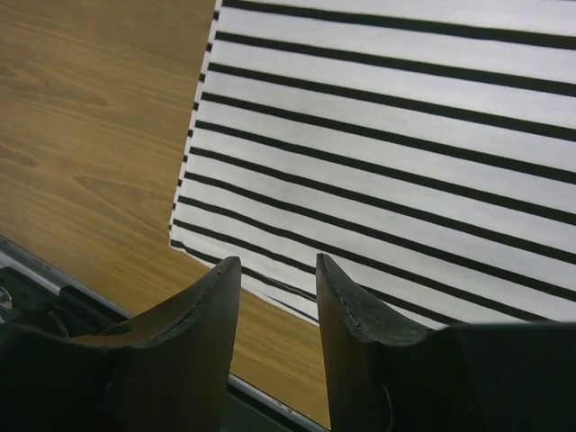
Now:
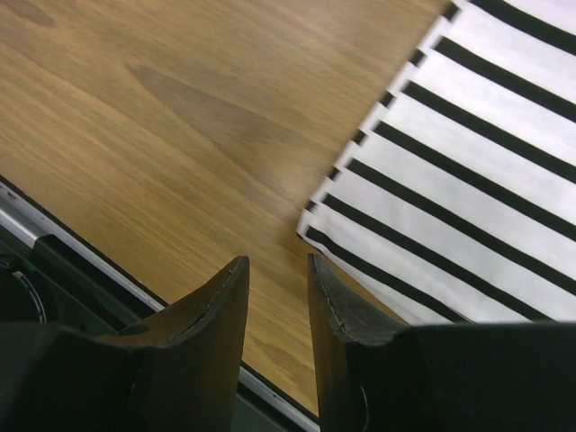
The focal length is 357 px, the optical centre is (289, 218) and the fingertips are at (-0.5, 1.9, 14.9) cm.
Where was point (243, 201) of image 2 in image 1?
[143, 237]
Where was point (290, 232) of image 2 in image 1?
[167, 247]
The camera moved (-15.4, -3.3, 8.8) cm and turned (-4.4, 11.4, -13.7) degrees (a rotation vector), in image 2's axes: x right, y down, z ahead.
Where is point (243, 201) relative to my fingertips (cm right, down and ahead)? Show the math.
Same point in image 1: (143, 237)
Lens distortion: small
Without the rotation = (143, 237) rotated by (4.4, -11.4, 13.7) degrees = (55, 162)
Disparity in x = 55 − 243 = -188 px
Pixels from centre = 55 − 289 = -234 px
Depth = (focal length × move right − pixels from centre × move ahead) / disparity = (357 × (-15.4) − (-234) × 8.8) / (-188) = (-5497.8 − (-2059.2)) / (-188) = -3438.6 / (-188) = 18.3 cm
Right of the camera = (x − centre x) × depth / focal length = (243 − 289) × 18.3 / 357 = -2.4 cm
Down from the camera = (y − centre y) × depth / focal length = (201 − 218) × 18.3 / 357 = -0.9 cm
From the fingertips = (right, down, depth) − fingertips = (-2.4, -0.9, 18.3) − (-0.5, 1.9, 14.9) = (-1.9, -2.8, 3.4) cm
Between the fingers? no
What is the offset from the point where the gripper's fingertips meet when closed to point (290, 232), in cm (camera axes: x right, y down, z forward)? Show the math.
Same point in image 1: (167, 247)
Lens distortion: small
Without the rotation = (167, 247) rotated by (4.4, -11.4, 13.7) degrees = (81, 180)
Disparity in x = 81 − 290 = -209 px
Pixels from centre = 81 − 289 = -208 px
Depth = (focal length × move right − pixels from centre × move ahead) / disparity = (357 × (-15.4) − (-208) × 8.8) / (-209) = (-5497.8 − (-1830.4)) / (-209) = -3667.4 / (-209) = 17.5 cm
Right of the camera = (x − centre x) × depth / focal length = (290 − 289) × 17.5 / 357 = 0.0 cm
Down from the camera = (y − centre y) × depth / focal length = (232 − 218) × 17.5 / 357 = 0.7 cm
From the fingertips = (right, down, depth) − fingertips = (0.0, 0.7, 17.5) − (-0.5, 1.9, 14.9) = (0.5, -1.2, 2.6) cm
Between the fingers? no
